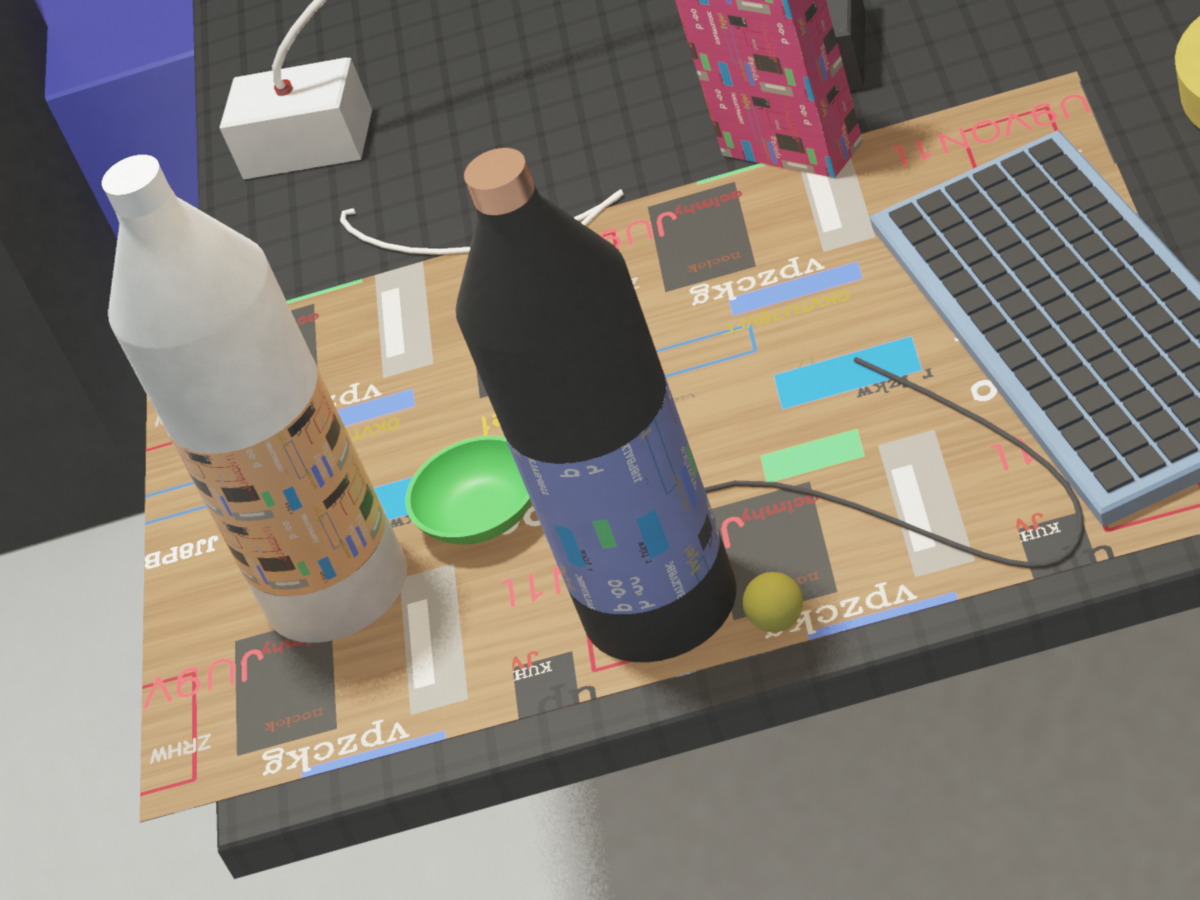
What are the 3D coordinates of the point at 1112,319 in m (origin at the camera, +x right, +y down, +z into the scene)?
(0.289, -0.073, 1.519)

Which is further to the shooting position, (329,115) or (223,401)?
(329,115)

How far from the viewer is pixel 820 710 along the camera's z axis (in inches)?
56.30

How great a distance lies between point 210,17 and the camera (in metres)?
2.039

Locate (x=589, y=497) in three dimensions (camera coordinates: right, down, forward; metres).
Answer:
(-0.005, 0.024, 1.365)

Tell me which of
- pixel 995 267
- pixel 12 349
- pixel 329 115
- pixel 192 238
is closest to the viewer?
pixel 192 238

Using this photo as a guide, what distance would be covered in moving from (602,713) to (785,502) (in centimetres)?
16.8

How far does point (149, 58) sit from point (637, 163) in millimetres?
1383

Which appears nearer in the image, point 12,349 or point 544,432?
point 544,432

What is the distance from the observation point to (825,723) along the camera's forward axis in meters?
2.491

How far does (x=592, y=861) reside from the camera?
2.450 meters

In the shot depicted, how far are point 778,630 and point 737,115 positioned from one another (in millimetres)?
415

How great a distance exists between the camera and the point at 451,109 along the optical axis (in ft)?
6.131

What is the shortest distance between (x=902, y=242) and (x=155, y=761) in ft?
1.756

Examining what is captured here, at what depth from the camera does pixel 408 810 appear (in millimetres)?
1441

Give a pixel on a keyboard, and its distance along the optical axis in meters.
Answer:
(1066,316), 1.531 meters

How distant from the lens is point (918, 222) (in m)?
1.623

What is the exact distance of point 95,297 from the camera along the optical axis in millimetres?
2989
